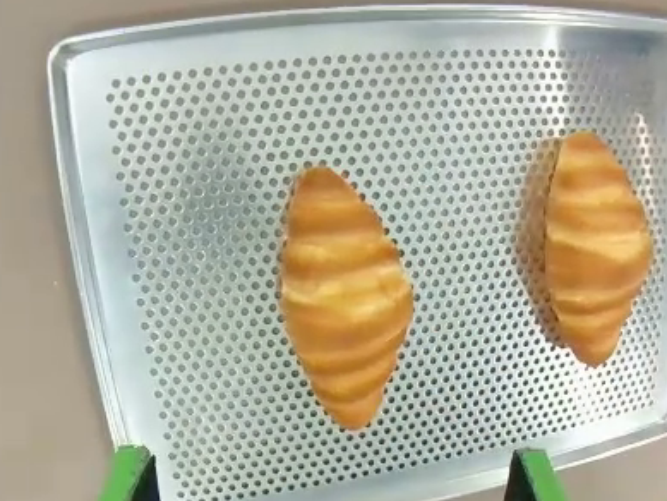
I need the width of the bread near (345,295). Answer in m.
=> ~0.068 meters.
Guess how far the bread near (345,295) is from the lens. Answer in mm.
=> ~306 millimeters.
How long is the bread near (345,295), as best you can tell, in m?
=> ~0.139 meters.
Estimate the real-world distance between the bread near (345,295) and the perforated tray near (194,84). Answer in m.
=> ~0.136 meters.
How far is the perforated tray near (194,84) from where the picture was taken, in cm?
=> ~31.0 centimeters.
